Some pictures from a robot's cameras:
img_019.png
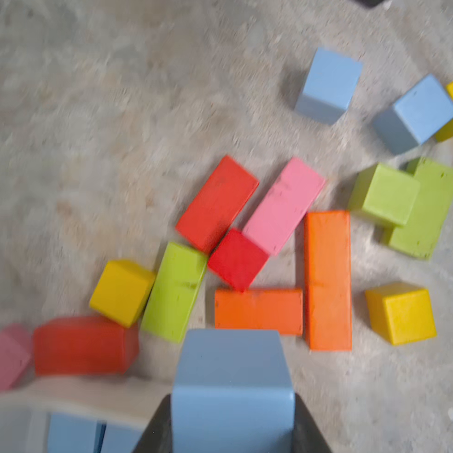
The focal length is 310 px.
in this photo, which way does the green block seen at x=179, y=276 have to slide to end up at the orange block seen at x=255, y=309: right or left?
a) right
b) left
a) right
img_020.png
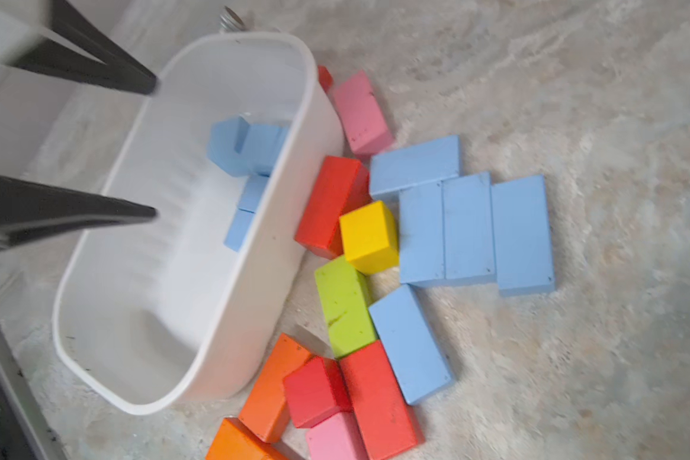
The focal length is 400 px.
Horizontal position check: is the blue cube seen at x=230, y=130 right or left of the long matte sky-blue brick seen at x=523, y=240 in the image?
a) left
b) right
a) left
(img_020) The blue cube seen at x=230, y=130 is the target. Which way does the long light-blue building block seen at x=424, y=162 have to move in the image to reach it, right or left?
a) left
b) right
a) left
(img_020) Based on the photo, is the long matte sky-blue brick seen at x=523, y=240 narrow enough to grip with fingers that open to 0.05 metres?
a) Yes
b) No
a) Yes
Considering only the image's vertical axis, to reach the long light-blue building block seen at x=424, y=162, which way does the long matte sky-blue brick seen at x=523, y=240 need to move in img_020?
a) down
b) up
b) up
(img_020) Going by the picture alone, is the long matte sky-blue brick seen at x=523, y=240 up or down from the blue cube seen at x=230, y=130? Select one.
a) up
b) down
b) down
